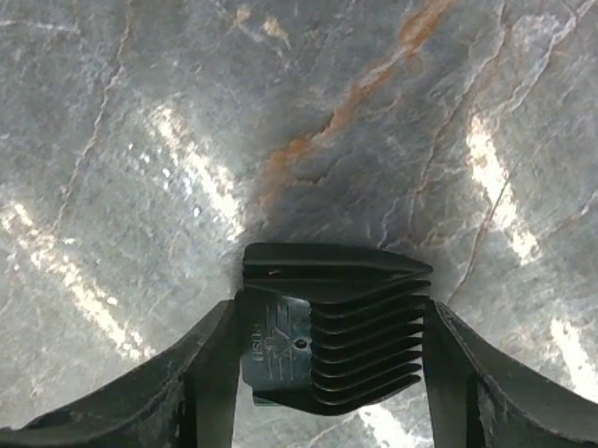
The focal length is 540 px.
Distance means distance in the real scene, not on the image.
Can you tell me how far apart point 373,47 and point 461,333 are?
0.220ft

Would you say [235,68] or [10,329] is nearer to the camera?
[235,68]

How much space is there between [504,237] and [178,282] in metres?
0.091

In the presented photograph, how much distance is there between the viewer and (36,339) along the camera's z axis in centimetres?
17.1

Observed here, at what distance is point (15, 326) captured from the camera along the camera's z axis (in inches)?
6.68

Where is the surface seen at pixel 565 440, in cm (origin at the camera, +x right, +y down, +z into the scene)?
(2.9, 2.3, 5.5)

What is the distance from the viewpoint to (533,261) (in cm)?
14.3

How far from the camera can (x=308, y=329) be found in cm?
14.1

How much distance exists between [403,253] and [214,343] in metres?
0.058

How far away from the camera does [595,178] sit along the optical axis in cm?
13.1

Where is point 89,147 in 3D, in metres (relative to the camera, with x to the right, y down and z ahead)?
(-0.053, -0.019, 0.142)

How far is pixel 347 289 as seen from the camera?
0.452ft

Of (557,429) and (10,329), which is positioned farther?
(10,329)

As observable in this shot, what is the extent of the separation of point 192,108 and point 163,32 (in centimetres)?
1.8

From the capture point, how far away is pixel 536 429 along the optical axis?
6.4 cm

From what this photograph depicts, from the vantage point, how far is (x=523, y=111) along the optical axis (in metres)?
0.126

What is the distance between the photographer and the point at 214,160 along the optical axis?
14.0cm

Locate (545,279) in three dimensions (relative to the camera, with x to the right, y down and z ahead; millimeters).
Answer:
(68, 15, 145)

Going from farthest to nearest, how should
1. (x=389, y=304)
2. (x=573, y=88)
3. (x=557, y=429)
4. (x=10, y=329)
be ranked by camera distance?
(x=10, y=329)
(x=389, y=304)
(x=573, y=88)
(x=557, y=429)

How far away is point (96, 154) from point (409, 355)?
0.099 m

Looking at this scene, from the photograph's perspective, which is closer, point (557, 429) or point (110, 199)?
point (557, 429)

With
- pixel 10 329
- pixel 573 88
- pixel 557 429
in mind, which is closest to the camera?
pixel 557 429

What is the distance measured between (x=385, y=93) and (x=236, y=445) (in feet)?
0.416
